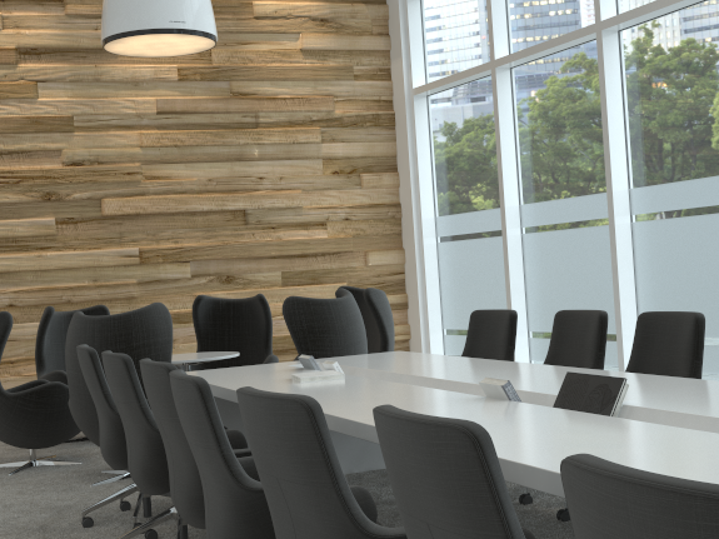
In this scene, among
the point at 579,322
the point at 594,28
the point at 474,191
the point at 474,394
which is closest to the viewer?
the point at 474,394

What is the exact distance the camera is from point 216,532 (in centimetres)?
355

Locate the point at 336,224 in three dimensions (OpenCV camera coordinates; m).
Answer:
(-0.24, -0.49, 11.98)

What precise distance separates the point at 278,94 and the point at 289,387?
6973 millimetres

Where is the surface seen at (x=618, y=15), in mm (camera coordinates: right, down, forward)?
(2096, -2056, 9011)

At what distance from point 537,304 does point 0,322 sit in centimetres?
506

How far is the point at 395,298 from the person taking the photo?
12.2m

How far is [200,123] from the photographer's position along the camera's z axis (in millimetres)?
11487

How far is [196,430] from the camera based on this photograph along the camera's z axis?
3.49 meters

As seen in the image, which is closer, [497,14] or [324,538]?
[324,538]

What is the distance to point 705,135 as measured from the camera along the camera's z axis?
332 inches

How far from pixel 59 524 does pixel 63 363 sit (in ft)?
11.6

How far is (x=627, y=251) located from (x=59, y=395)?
470cm

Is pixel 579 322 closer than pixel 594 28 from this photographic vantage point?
Yes

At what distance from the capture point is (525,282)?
10.7m

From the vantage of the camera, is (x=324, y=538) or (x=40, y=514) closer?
(x=324, y=538)

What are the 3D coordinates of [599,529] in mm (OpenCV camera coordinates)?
(339, 367, 1568)

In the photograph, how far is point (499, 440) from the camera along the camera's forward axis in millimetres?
3262

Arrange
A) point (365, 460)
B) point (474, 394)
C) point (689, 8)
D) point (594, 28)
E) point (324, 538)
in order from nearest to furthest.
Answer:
point (324, 538), point (474, 394), point (365, 460), point (689, 8), point (594, 28)

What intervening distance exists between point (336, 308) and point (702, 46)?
11.5 ft

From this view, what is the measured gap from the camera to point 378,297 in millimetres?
8793

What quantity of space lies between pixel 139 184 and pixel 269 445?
28.6ft

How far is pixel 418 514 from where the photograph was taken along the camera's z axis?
229 cm
